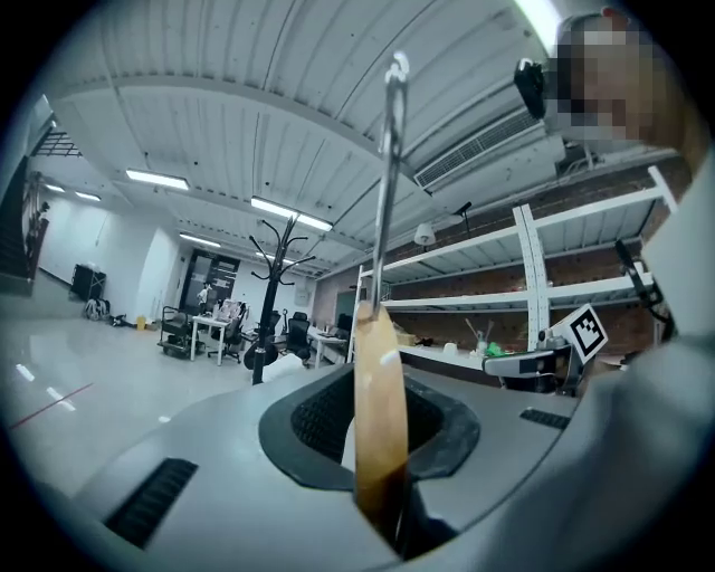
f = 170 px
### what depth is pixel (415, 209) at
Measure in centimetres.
235.7cm.

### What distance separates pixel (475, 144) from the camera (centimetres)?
99.1cm.

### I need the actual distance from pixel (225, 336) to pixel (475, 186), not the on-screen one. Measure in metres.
4.335m.

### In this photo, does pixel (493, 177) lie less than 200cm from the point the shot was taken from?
Yes.

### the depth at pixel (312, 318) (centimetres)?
585.8cm.

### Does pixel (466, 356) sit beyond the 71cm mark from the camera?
Yes.

